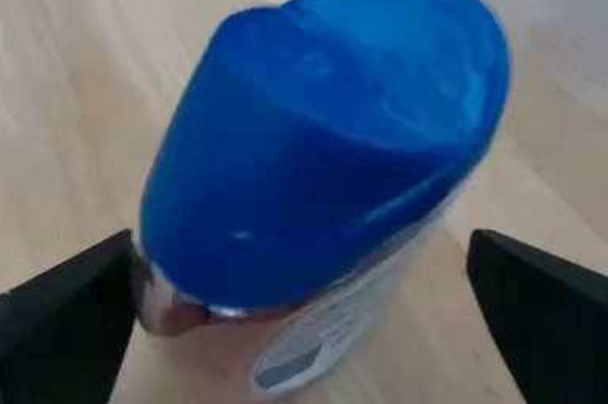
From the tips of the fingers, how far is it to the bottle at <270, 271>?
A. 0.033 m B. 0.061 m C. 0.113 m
A
